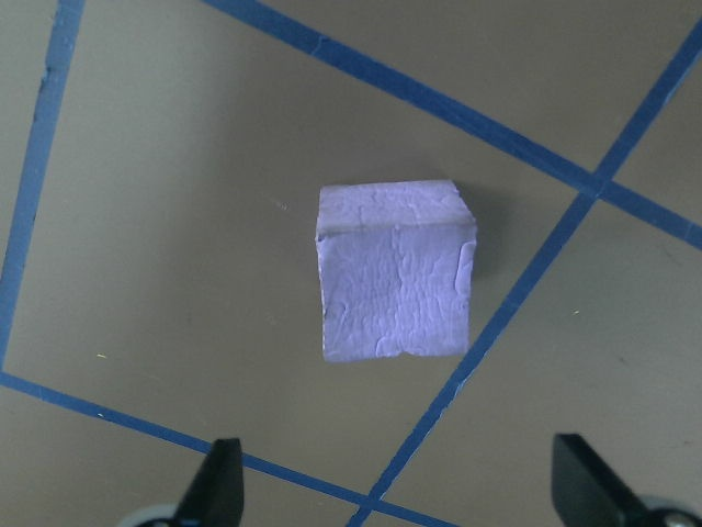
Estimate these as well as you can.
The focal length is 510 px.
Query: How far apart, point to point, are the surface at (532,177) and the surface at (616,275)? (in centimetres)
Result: 7.2 centimetres.
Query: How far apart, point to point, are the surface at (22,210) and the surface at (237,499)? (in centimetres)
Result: 19.0 centimetres.
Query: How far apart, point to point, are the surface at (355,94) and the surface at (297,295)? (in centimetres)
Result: 10.5 centimetres.
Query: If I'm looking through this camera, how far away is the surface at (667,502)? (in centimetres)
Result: 32.8 centimetres.
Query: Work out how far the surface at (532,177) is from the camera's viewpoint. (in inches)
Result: 9.3 inches.
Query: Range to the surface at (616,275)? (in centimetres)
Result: 25.8 centimetres.
